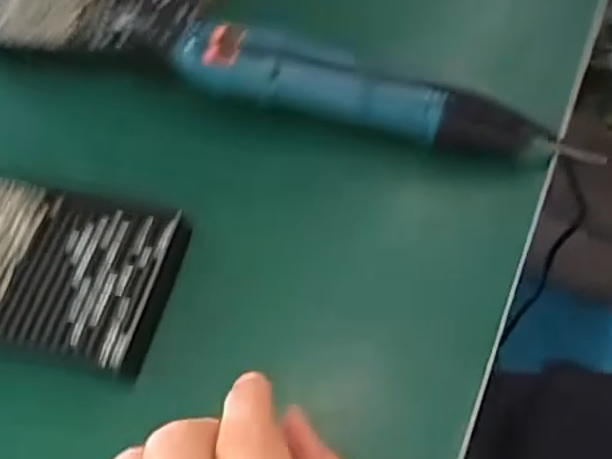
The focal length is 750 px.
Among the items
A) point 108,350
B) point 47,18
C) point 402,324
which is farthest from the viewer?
point 402,324

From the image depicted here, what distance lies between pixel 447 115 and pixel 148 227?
6.82 inches

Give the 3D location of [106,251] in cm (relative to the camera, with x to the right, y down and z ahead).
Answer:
(-10.6, 1.1, 40.7)

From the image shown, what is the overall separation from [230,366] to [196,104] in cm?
19.1

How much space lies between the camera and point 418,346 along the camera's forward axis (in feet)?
1.736

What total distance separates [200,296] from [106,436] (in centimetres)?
11.4

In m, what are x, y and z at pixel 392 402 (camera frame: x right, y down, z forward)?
(0.063, 0.124, 0.542)

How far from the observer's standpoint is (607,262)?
942 millimetres

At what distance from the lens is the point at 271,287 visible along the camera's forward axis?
510mm

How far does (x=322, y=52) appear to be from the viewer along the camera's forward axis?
40.9 cm

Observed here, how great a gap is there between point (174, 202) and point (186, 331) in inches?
3.88

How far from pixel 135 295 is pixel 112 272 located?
0.063ft

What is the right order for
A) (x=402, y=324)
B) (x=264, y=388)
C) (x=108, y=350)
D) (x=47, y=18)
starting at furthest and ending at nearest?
(x=402, y=324) > (x=47, y=18) > (x=108, y=350) > (x=264, y=388)

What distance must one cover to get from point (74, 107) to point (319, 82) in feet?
0.510

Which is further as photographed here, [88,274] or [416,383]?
[416,383]

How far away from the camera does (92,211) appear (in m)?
0.421

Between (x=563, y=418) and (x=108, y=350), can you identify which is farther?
(x=563, y=418)

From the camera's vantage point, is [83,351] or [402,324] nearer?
[83,351]

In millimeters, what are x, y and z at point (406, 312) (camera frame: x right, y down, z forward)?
(70, 58, 520)

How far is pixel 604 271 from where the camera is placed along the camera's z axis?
94.8 cm

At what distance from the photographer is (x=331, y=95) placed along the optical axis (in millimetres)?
406

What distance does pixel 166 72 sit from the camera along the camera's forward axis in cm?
45.6

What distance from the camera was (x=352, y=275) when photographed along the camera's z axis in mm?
508
